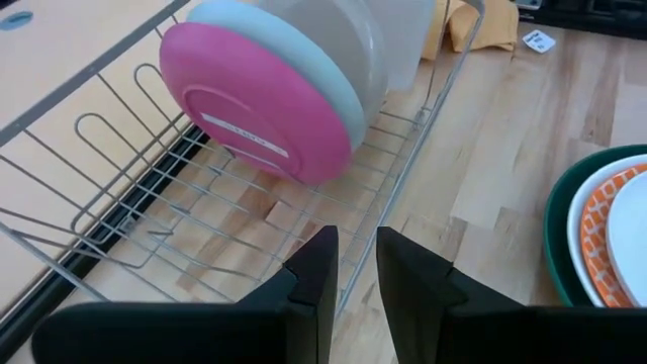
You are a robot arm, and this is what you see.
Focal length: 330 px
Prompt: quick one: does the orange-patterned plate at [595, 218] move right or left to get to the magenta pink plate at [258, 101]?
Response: Left

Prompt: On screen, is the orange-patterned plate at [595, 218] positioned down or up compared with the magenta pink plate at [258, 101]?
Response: Down

